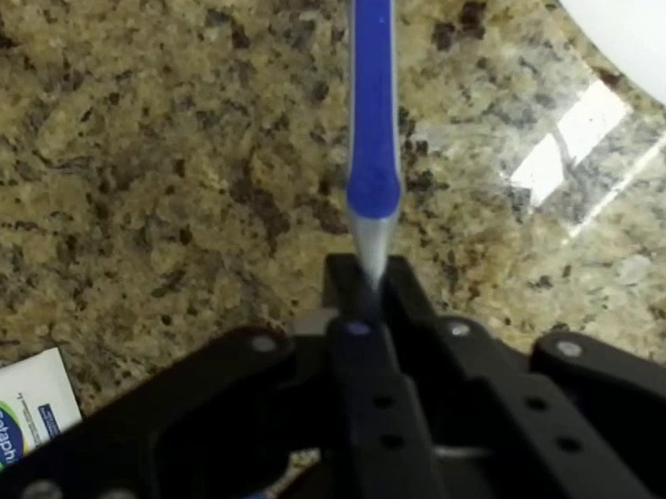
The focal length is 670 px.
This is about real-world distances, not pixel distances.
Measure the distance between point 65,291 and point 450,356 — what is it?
0.211 metres

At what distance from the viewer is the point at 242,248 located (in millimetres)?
270

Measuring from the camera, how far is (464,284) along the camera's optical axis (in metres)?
0.263

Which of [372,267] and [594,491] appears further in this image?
[372,267]

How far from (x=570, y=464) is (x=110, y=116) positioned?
0.747ft

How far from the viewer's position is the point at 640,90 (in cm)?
24.2

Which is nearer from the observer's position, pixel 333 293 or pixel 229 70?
pixel 333 293

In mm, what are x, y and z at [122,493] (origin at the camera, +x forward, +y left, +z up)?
(84, 27, -31)

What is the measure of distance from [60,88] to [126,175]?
0.045 metres

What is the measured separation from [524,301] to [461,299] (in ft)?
0.074

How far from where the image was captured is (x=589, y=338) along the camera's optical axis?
0.424 ft

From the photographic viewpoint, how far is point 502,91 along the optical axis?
24.7cm

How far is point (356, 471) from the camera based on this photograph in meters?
0.083

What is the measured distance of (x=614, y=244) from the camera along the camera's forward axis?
253mm

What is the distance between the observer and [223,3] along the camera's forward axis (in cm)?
25.1

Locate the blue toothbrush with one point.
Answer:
[373,66]

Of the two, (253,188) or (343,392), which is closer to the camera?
(343,392)

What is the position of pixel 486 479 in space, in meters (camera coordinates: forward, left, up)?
(0.095, -0.020, -0.031)

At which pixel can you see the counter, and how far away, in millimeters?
[80,122], 267 millimeters
